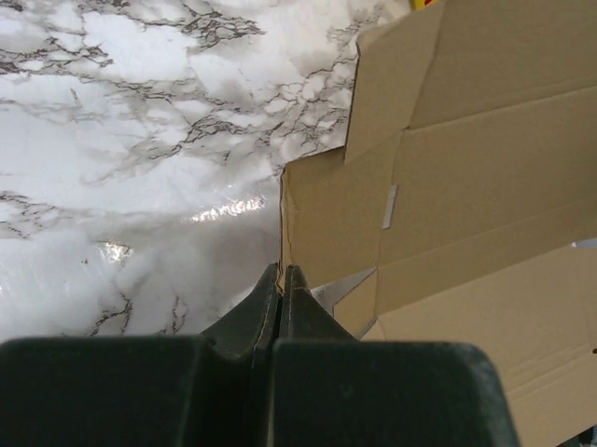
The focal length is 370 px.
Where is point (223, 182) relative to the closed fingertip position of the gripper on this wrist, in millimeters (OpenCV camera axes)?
(-41, -46, 75)

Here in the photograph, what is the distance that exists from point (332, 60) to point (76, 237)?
0.831 ft

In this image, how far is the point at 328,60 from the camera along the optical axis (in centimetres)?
31.8

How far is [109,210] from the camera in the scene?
0.180 meters

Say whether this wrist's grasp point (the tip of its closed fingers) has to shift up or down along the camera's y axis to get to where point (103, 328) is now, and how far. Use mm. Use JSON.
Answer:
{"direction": "down", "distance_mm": 28}

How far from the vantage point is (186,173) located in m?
0.211

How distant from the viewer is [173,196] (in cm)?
20.3

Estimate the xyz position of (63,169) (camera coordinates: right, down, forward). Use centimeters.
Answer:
(-11.3, -2.8, 17.2)

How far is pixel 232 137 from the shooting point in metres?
0.237

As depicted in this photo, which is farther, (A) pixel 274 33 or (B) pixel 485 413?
(A) pixel 274 33

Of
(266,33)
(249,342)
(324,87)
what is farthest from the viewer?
(324,87)

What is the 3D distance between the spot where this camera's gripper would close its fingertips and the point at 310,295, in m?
0.043

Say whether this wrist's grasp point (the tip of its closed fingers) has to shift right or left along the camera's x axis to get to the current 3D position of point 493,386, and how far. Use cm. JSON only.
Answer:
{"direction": "right", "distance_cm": 2.3}

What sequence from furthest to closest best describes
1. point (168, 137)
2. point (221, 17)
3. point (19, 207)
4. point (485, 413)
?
1. point (221, 17)
2. point (168, 137)
3. point (19, 207)
4. point (485, 413)

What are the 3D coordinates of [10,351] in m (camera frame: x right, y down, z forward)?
(-0.026, 0.011, 0.032)

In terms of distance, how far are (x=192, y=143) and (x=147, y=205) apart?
48mm

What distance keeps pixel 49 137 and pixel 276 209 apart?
13.1 cm

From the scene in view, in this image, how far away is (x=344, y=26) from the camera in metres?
0.346

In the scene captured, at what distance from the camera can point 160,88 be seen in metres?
0.213

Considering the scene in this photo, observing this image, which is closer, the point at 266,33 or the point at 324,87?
the point at 266,33

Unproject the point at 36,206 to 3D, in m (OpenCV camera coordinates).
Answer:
(-0.118, -0.010, 0.162)

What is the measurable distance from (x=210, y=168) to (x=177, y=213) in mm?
37

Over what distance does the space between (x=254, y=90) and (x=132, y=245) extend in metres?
0.138

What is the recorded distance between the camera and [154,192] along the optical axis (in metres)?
0.197

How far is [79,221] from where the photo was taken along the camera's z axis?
0.562 ft

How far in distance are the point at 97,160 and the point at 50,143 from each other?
0.067 ft
